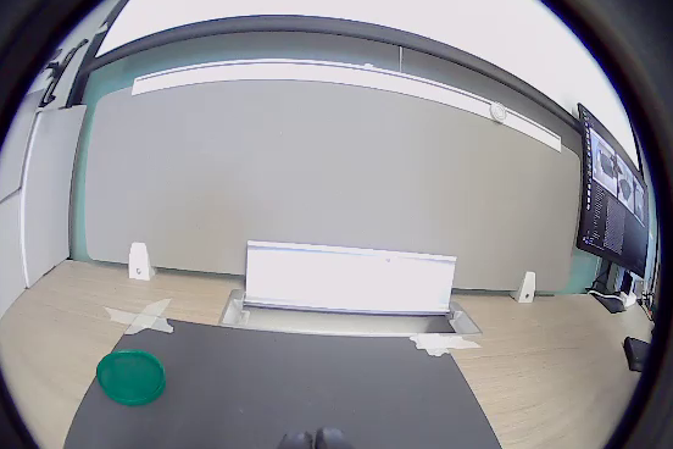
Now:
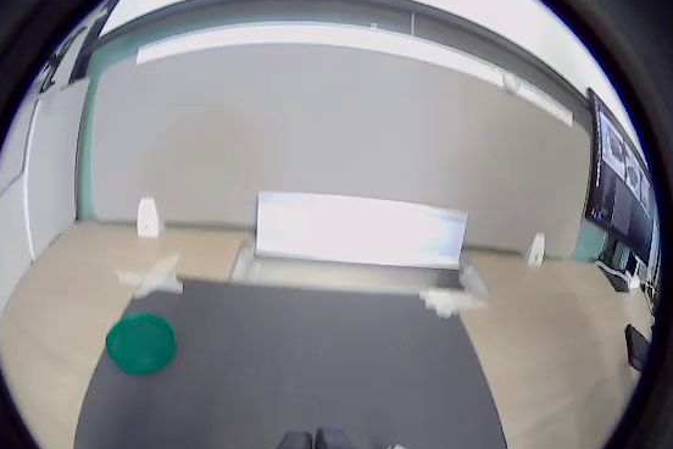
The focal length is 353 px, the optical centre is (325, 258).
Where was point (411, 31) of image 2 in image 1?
[400, 66]
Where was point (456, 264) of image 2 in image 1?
[446, 309]
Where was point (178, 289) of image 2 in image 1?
[169, 329]
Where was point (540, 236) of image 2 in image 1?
[531, 274]
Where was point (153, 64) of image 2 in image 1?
[148, 95]
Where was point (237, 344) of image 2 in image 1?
[227, 383]
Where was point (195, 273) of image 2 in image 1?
[185, 319]
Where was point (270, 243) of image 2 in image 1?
[258, 290]
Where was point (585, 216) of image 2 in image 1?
[576, 246]
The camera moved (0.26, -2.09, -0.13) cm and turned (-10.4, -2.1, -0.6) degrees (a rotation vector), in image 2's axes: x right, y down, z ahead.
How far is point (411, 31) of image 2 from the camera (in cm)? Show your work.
In image 1: (400, 66)
Lens distortion: too large to triangulate
Depth: about 37.1 cm
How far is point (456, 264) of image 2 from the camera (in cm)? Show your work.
In image 1: (446, 309)
Lens distortion: too large to triangulate
Depth: about 51.1 cm
